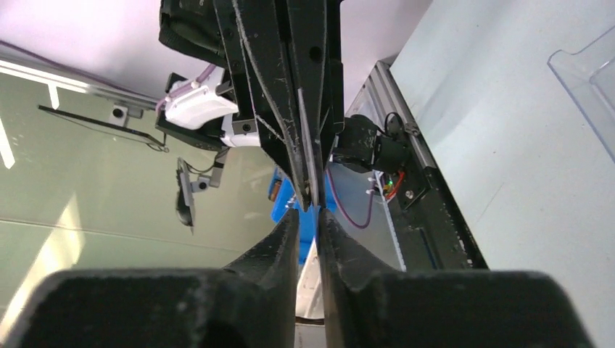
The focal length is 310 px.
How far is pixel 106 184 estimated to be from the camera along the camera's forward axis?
1.330 metres

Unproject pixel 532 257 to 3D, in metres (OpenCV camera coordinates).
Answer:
(0.243, 0.089, 0.337)

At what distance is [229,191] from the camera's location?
1.447 metres

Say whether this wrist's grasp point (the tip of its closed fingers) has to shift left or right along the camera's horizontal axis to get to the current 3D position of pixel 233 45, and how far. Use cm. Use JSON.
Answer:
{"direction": "left", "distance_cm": 4.5}

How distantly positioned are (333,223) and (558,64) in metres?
0.396

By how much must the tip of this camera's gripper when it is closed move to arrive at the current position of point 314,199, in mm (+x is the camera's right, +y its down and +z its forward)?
(3, -5, 8)

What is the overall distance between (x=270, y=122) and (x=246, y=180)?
4.156 ft

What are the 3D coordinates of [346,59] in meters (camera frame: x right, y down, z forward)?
(0.090, -0.286, 0.770)

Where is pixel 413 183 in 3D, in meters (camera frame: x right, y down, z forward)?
(0.180, 0.013, 0.542)

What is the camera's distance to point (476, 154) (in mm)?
438

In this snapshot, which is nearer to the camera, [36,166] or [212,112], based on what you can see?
[212,112]

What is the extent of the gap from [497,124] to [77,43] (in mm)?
862

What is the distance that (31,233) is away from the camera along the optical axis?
1435 mm

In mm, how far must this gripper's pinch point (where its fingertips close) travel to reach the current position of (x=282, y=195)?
788

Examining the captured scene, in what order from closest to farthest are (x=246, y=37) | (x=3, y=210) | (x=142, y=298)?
(x=142, y=298) → (x=246, y=37) → (x=3, y=210)

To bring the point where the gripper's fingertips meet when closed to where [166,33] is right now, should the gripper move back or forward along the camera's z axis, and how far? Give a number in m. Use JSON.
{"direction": "forward", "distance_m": 0.102}

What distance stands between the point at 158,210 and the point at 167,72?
0.878 meters

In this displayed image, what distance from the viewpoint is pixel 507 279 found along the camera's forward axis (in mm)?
34

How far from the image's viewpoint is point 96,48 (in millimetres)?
709

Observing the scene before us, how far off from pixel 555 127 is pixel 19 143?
5.224 ft

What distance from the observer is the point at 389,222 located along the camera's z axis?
0.583 metres

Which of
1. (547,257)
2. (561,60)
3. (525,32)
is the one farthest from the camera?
(525,32)

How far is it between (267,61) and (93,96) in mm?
836

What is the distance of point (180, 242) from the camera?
159.6 cm

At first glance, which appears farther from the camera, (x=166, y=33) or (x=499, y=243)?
(x=499, y=243)

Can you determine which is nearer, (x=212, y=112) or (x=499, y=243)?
(x=499, y=243)

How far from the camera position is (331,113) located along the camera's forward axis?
21.4cm
